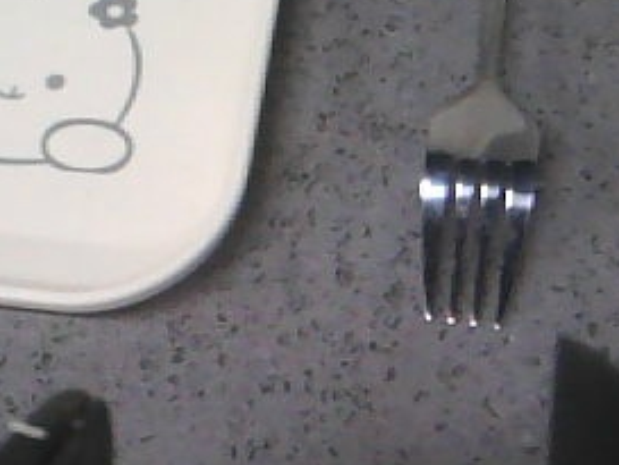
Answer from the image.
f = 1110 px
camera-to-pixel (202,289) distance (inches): 9.5
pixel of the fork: (484,184)
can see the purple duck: no
